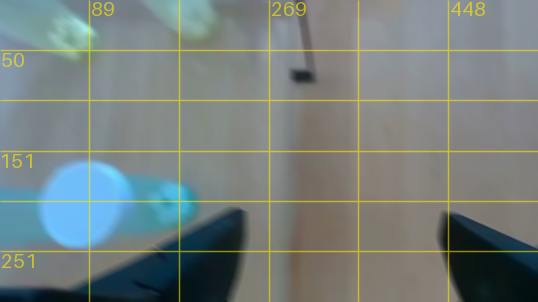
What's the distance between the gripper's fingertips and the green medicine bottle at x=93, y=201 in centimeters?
approx. 8.4 cm
